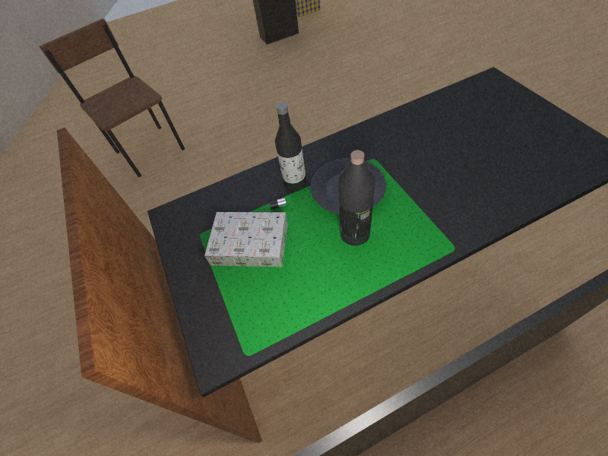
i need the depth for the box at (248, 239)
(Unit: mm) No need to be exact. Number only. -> 997
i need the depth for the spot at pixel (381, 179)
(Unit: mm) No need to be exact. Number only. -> 1128
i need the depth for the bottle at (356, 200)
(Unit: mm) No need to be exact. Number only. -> 850
